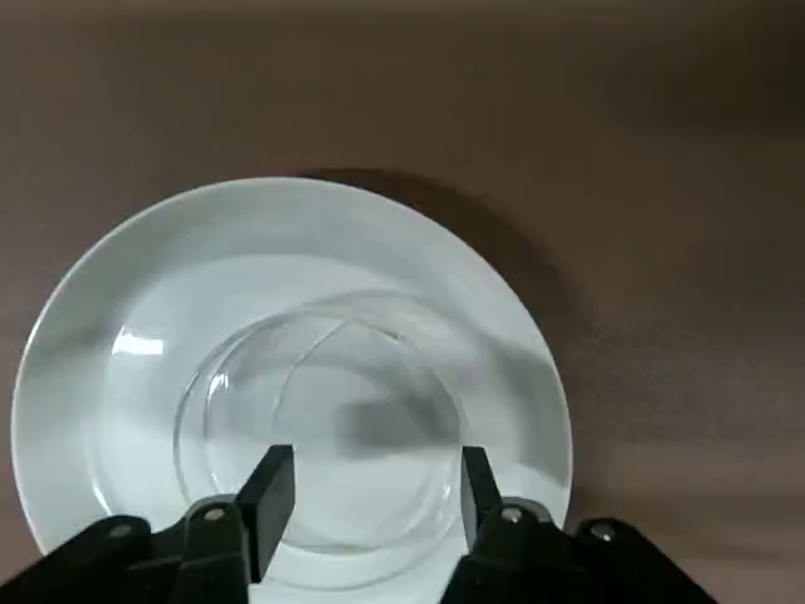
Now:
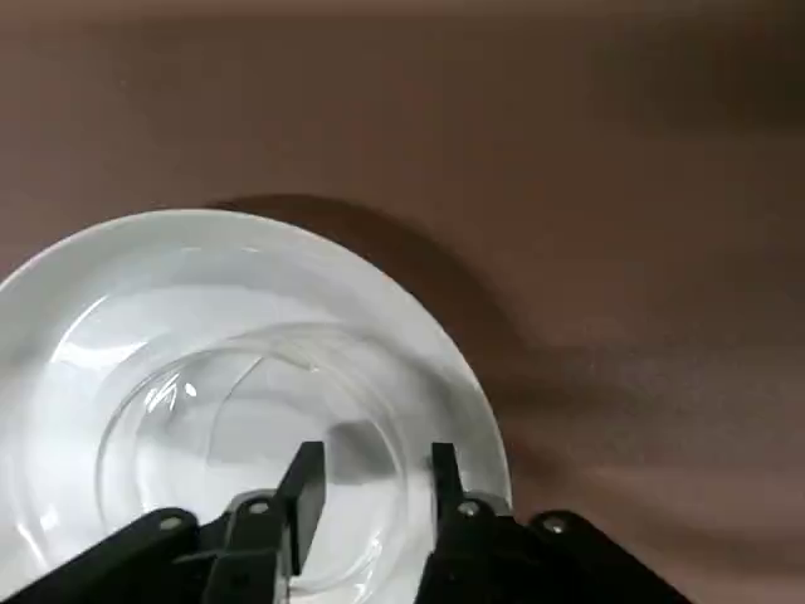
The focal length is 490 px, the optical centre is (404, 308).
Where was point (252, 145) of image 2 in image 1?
[326, 121]
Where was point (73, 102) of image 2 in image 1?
[154, 77]
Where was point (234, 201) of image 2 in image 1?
[308, 175]
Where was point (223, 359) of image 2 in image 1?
[292, 325]
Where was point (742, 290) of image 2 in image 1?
[782, 262]
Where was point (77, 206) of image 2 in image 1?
[154, 178]
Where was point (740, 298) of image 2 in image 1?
[779, 271]
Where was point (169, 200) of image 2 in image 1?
[244, 173]
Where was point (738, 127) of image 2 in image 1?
[784, 111]
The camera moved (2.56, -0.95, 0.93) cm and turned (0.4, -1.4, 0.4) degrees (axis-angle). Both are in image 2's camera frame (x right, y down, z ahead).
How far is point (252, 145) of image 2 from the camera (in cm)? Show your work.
Match in image 1: (326, 121)
Lens distortion: small
Without the rotation = (326, 121) rotated by (-0.4, 1.4, -0.4) degrees = (337, 126)
Disparity in x = 337 − 252 = 85 px
Pixels from centre = 337 − 404 = -67 px
Depth = (focal length × move right − pixels from centre × move ahead) ÷ disparity = (490 × 2.56 − (-67) × 0.93) ÷ 85 = (1254.4 − (-62.31)) ÷ 85 = 1316.71 ÷ 85 = 15.5 cm
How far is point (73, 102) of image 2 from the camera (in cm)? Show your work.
Match in image 1: (154, 77)
Lens distortion: small
Without the rotation = (154, 77) rotated by (-0.4, 1.4, -0.4) degrees = (168, 86)
Disparity in x = 168 − 73 = 95 px
Pixels from centre = 168 − 404 = -236 px
Depth = (focal length × move right − pixels from centre × move ahead) ÷ disparity = (490 × 2.56 − (-236) × 0.93) ÷ 95 = (1254.4 − (-219.48)) ÷ 95 = 1473.88 ÷ 95 = 15.5 cm
